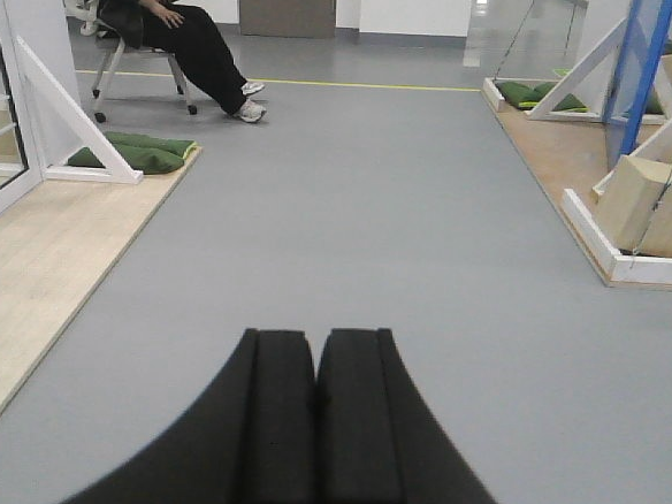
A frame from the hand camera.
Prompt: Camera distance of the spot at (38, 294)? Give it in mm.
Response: ~1609 mm

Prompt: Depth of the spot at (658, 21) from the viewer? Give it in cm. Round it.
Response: ~209 cm

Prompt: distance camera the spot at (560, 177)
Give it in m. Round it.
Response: ~2.52 m

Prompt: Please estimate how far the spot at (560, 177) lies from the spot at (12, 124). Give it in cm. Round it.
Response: ~223 cm

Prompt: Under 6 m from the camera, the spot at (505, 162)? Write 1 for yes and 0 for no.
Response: 1

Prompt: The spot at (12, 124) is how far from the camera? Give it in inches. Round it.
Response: ~82 in

